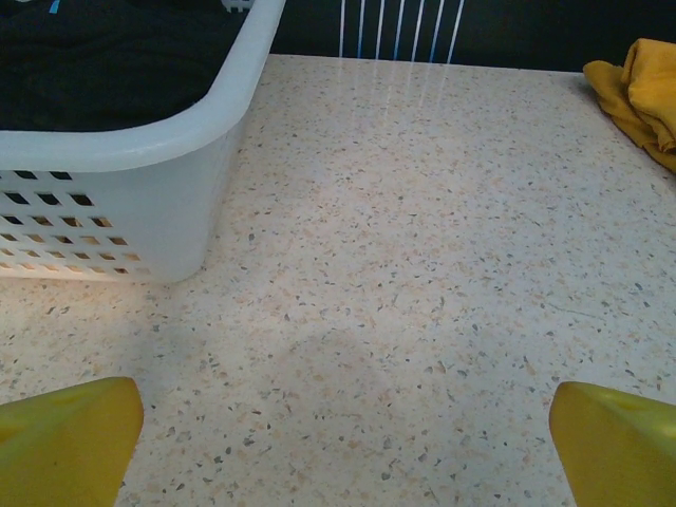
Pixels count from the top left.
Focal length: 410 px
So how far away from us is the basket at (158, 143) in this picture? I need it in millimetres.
Approximately 106 mm.
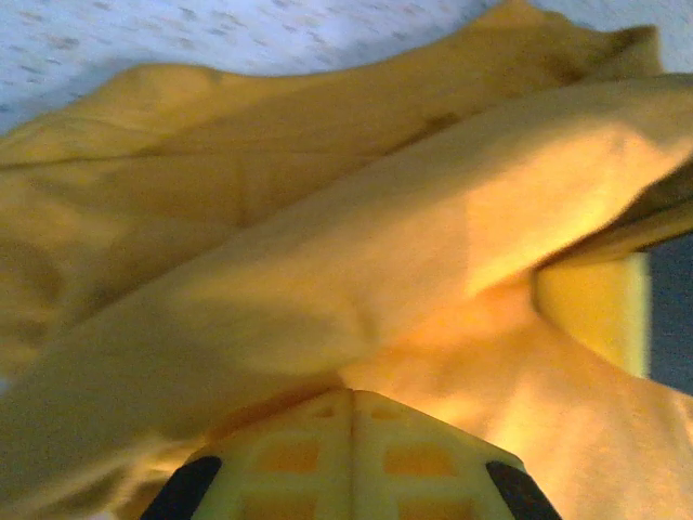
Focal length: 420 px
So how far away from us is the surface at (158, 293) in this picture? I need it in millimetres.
Approximately 89 mm.
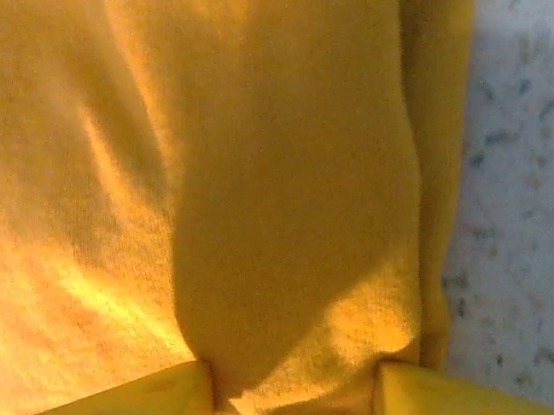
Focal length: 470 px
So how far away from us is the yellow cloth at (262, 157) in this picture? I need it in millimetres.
Approximately 85 mm.
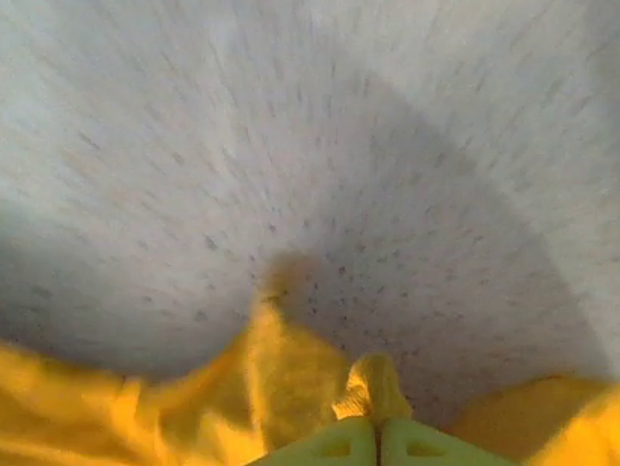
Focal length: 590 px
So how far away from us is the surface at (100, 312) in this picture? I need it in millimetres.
Approximately 277 mm.
